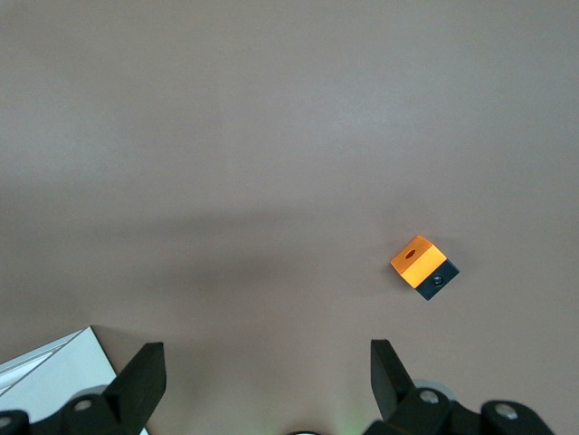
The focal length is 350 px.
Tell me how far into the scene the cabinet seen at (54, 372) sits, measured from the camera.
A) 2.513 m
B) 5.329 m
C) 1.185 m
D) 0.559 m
D
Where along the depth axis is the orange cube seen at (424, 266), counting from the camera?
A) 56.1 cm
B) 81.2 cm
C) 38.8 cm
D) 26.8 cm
A
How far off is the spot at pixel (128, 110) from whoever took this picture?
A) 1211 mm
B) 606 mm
B
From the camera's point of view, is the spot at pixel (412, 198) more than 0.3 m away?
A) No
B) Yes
B
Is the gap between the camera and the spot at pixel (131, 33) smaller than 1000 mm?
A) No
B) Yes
B
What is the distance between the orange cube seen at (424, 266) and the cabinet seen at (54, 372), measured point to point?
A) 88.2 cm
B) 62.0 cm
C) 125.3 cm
B
